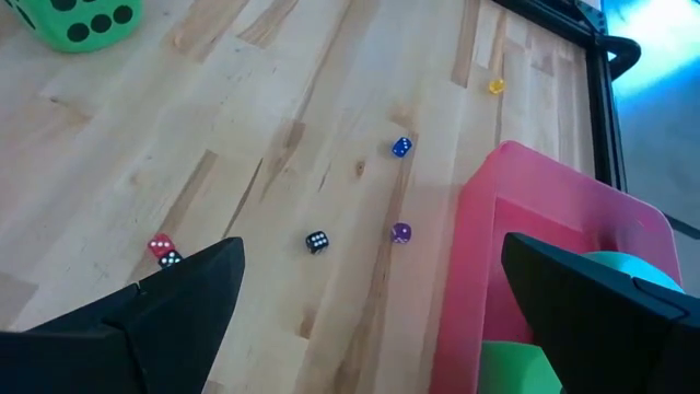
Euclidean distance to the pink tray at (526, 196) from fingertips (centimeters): 29.8
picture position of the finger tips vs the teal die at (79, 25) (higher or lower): lower
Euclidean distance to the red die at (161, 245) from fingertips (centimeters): 19.7
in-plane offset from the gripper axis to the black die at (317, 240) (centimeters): left: 3.4, down: 7.3
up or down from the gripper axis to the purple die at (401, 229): down
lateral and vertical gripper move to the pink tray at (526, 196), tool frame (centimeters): right: 16.7, down: 6.9
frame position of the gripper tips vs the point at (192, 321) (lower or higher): higher
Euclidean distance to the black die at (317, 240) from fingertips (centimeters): 17.2
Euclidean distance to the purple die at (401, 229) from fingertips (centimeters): 19.8
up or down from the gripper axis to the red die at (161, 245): down
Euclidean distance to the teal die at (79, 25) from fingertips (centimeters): 30.9
